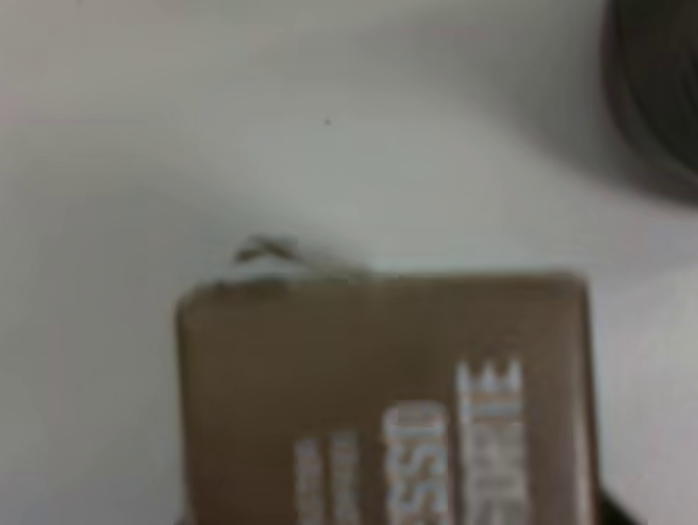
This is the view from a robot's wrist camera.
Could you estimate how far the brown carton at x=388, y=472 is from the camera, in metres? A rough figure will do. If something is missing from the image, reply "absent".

0.08

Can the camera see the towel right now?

no

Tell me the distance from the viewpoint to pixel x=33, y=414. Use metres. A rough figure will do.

0.16

